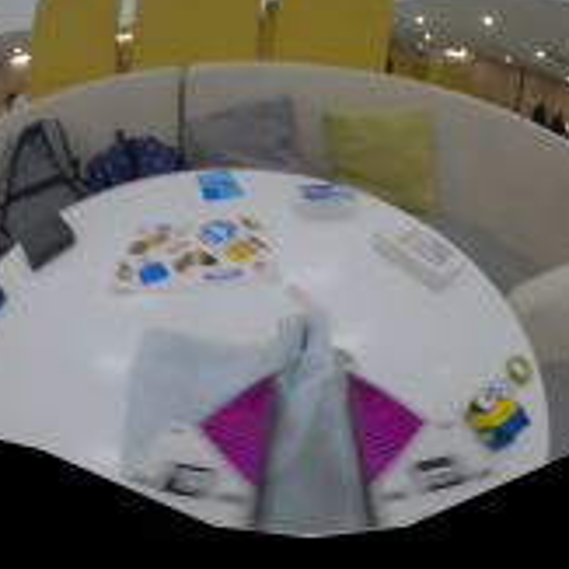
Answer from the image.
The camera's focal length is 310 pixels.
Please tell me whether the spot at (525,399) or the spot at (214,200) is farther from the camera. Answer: spot at (214,200)
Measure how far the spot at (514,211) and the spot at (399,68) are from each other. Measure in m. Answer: 8.600
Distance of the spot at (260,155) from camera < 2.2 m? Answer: Yes
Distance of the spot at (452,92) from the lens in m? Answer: 0.872
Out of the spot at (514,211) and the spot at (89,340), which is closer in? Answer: spot at (89,340)
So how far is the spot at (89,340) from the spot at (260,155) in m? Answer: 0.880
